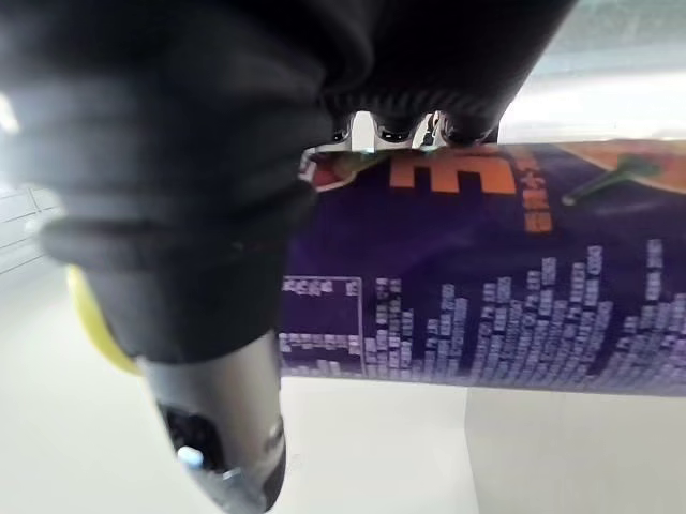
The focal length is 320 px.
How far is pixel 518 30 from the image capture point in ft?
0.18

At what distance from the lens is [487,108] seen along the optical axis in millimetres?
74

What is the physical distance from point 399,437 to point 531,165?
0.52 metres

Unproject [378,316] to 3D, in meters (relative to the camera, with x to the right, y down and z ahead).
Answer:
(0.010, 0.010, 0.069)

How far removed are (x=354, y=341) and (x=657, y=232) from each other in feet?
0.20

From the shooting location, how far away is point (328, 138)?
6.2 cm

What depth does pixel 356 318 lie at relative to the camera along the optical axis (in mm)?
70

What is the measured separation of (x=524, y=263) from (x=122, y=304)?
0.07 m

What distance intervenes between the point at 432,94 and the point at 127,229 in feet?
0.21

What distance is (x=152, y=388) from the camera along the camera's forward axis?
0.06 meters

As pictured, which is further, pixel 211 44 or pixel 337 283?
pixel 337 283

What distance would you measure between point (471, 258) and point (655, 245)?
0.03 meters

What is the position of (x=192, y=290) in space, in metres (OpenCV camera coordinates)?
(-0.022, 0.003, 0.049)

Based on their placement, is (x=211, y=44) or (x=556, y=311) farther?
(x=556, y=311)

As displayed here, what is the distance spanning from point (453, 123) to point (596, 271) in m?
0.05

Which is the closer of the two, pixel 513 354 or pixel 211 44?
pixel 211 44

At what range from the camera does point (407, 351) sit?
7.2 centimetres

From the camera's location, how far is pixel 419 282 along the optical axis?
0.218 feet

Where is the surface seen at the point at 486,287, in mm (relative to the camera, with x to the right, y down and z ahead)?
(30, 4, 65)

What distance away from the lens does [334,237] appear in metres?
0.07

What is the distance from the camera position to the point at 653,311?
0.201ft
